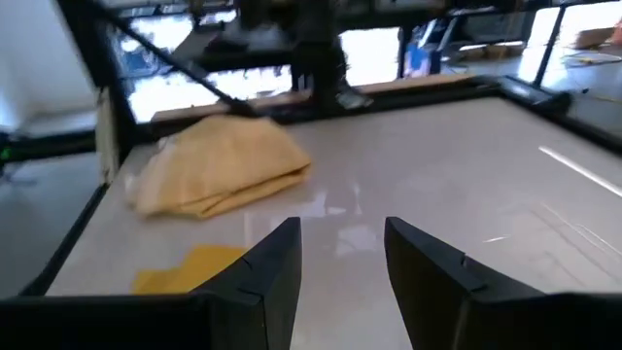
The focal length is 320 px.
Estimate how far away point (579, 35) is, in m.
3.212
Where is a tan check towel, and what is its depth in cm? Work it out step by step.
Pixel: (219, 162)
Edges: (127, 198), (291, 137)
Apparent size = sqrt((291 - 127)**2 + (198 - 137)**2) = 175 px
True size ~ 24.3 cm
Depth = focal length * true size / apparent size = 320 * 24.3 / 175 = 44.4 cm
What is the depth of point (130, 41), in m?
0.482
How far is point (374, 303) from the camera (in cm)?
27.9
